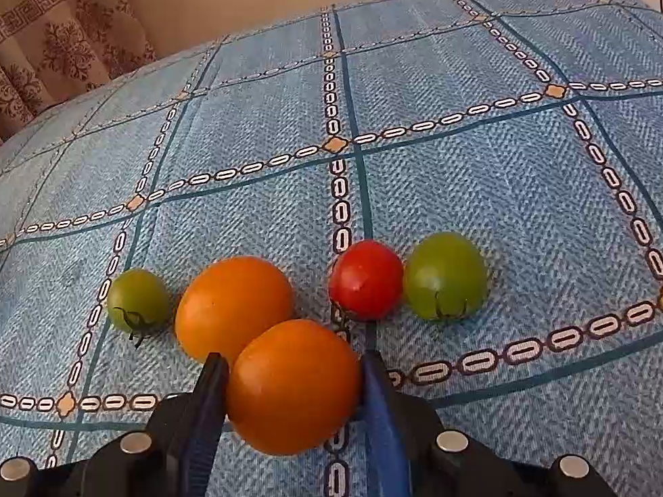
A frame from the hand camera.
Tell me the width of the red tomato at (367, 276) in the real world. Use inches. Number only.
1.0
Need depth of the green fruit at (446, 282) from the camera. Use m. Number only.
0.120
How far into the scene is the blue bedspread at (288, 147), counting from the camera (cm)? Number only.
22.3
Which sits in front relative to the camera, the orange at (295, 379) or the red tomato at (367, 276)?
orange
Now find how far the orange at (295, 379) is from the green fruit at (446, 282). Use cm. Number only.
5.4
